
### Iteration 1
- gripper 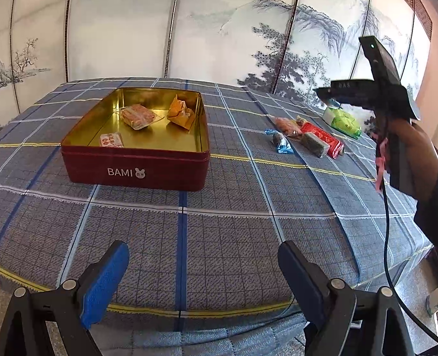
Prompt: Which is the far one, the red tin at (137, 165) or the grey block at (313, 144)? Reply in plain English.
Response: The grey block is the more distant one.

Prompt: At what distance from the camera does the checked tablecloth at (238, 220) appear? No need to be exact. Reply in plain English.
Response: Somewhere near 21 cm.

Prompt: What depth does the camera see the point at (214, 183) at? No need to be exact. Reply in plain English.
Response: Looks like 25 cm.

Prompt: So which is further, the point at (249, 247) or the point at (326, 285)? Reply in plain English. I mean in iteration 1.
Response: The point at (249, 247) sits farther back.


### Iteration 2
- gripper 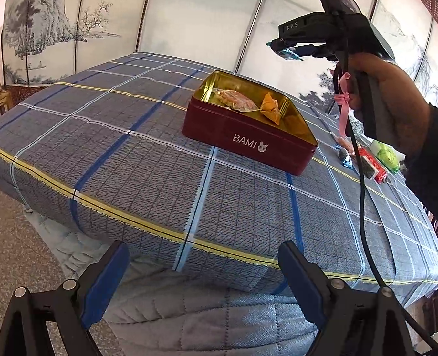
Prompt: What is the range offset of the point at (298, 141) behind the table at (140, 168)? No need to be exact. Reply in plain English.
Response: Around 5 cm deeper.

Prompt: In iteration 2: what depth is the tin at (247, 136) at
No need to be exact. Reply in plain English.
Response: The depth is 23 cm.


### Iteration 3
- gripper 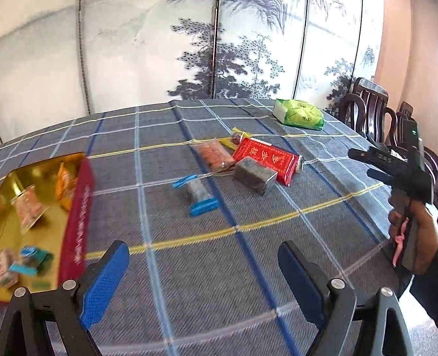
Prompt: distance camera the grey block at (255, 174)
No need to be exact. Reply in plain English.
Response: The depth is 29 cm.

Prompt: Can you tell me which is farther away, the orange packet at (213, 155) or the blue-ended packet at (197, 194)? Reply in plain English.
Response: I think the orange packet.

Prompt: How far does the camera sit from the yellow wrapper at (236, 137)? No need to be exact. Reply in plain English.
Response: Maybe 39 cm.

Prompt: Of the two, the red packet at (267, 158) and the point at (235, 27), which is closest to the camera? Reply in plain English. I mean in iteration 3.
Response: The red packet at (267, 158).

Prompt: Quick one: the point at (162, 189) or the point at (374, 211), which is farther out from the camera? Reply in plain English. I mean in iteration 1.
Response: The farther one is the point at (374, 211).

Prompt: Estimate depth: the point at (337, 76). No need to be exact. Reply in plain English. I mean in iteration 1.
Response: Somewhere near 86 cm.

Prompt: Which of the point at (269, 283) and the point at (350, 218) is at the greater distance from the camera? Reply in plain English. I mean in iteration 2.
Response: The point at (350, 218), I'd say.

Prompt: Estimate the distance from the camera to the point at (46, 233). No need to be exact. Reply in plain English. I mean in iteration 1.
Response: 14 cm or so.

